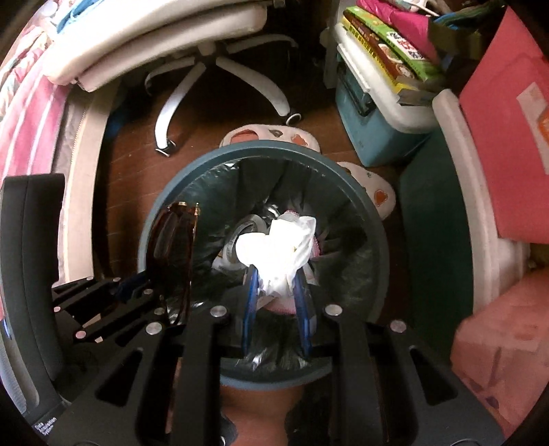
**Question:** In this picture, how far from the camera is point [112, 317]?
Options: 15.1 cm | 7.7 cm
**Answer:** 7.7 cm

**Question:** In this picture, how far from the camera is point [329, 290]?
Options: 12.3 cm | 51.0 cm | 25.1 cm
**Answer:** 25.1 cm

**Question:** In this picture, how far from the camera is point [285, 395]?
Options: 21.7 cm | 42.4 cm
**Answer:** 42.4 cm

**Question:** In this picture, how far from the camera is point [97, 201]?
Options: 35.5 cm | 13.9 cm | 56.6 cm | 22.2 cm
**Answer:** 56.6 cm

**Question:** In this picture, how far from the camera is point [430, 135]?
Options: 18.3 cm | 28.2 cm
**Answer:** 28.2 cm

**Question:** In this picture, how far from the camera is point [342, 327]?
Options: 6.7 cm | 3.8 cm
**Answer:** 6.7 cm

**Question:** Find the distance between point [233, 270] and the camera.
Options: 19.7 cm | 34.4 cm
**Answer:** 34.4 cm

